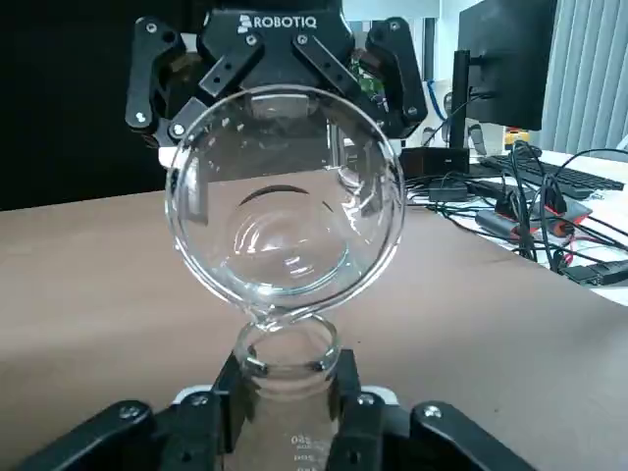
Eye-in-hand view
The real-world distance between point 66,298 and the little liquid near 285,257 is approximately 51.6 cm.
The little liquid near 285,257 sits 16.6 cm from the camera.
For point 449,386 versus point 171,268, closer to the camera is point 449,386.
The picture puts point 347,247 at a depth of 16.7 cm.
Checking point 66,298 against point 455,107, the one with less depth is point 66,298.
